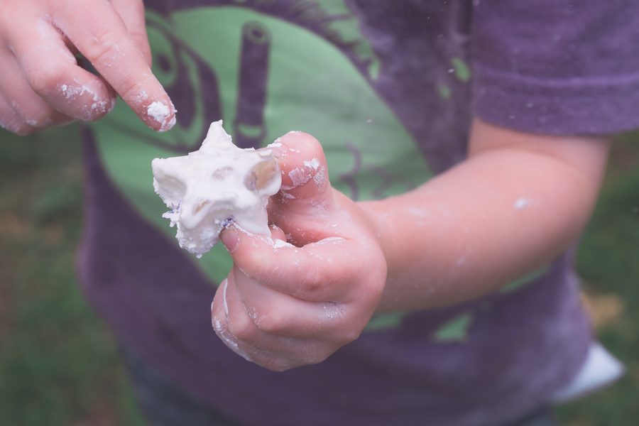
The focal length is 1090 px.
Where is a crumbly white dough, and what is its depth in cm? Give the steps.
Position in the image: (216, 189)
Edge pixels: (162, 215), (277, 167)
Apparent span = sqrt((277 - 162)^2 + (215 - 167)^2) = 125 px
Actual span: about 4.0 cm
Depth = focal length * actual span / apparent span = 1090 * 4.0 / 125 = 34.9 cm
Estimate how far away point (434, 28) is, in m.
0.43
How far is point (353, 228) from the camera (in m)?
0.35
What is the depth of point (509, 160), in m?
0.44
